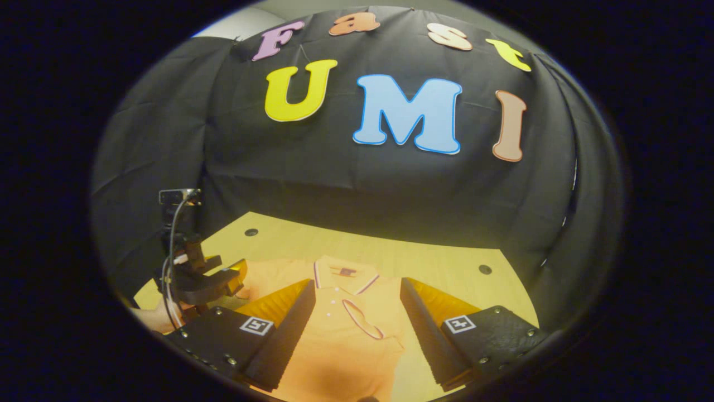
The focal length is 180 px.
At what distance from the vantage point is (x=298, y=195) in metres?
0.635

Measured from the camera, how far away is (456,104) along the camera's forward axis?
0.420 m

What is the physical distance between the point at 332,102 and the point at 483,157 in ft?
1.805

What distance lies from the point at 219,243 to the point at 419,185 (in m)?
0.712

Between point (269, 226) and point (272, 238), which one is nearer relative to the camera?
point (272, 238)

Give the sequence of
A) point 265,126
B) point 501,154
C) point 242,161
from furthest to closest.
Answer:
point 242,161
point 265,126
point 501,154

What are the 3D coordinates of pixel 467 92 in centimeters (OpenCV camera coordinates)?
(36.5, -42.7, 39.2)

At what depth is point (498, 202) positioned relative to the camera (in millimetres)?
502

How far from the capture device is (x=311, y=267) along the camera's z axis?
1.457 feet

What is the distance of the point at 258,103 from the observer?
1.734 feet

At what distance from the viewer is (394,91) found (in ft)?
1.486

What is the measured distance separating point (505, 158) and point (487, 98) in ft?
0.823

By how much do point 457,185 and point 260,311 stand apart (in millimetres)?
605

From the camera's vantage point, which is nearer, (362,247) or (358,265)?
(358,265)

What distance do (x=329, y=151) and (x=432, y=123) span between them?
0.348 meters

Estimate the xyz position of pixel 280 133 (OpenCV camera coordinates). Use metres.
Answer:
(-0.287, -0.304, 0.564)

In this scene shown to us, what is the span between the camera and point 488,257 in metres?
0.506

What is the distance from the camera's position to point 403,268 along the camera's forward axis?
479 millimetres

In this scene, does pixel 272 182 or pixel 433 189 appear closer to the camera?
pixel 433 189

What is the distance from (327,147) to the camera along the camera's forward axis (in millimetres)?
560

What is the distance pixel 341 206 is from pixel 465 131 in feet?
1.700

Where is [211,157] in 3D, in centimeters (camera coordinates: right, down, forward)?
(-76.5, -28.6, 65.7)

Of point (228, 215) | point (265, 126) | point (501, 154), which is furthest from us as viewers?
point (228, 215)
